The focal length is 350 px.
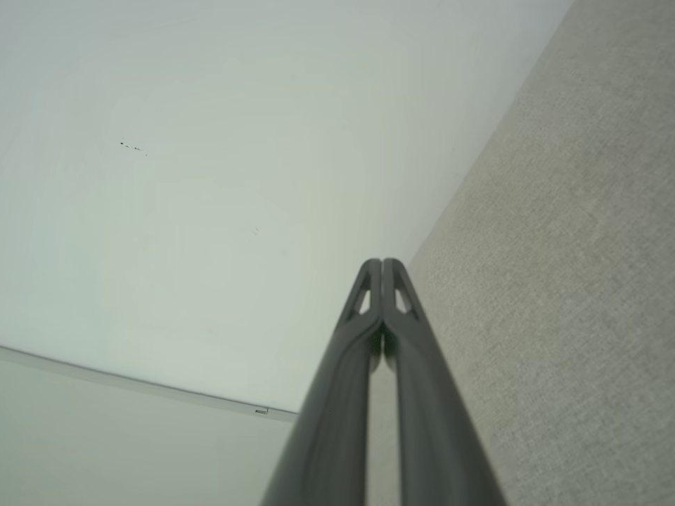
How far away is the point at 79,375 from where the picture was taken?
0.960 m

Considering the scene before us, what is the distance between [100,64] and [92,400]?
0.811 meters

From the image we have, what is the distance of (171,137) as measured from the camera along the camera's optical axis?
2.088 ft

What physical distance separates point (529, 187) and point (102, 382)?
1120 mm

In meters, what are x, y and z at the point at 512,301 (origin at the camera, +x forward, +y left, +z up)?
(0.228, -0.122, -0.034)

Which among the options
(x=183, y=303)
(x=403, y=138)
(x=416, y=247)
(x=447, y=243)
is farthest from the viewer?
(x=183, y=303)

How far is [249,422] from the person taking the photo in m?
1.120

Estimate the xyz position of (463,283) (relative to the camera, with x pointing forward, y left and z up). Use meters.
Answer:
(0.302, -0.113, -0.027)

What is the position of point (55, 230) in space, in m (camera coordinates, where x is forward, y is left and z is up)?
(0.778, 0.592, 0.047)

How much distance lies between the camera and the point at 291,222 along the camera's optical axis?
2.318 ft

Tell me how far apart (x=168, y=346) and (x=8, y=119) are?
0.591m

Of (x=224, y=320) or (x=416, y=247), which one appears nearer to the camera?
(x=416, y=247)

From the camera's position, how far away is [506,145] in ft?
1.030

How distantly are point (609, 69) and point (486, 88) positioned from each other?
347mm

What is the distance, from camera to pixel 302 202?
2.224 ft

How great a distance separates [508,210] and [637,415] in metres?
0.178

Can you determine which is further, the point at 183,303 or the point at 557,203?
the point at 183,303

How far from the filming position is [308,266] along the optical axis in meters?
0.765

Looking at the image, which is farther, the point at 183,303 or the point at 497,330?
the point at 183,303

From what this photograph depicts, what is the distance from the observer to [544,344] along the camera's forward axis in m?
0.189

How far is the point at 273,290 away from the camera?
81.3 cm

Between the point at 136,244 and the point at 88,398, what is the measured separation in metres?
0.470

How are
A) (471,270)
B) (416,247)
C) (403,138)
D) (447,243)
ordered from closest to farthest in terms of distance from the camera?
(471,270) → (447,243) → (403,138) → (416,247)
